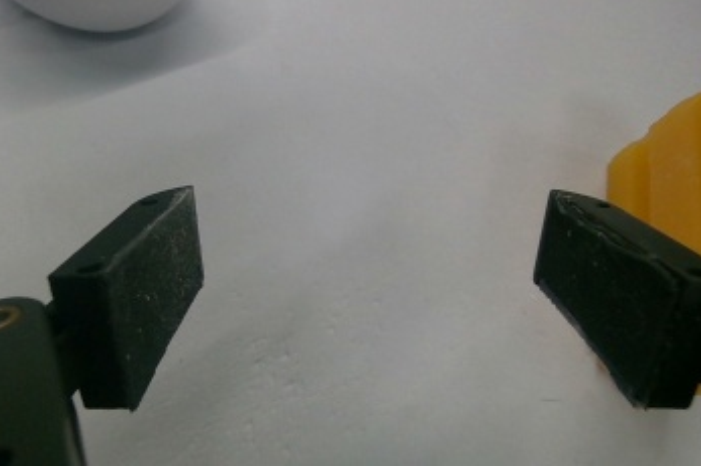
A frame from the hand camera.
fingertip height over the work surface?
around 54 millimeters

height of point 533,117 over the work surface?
around 0 millimeters

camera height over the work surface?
around 143 millimeters

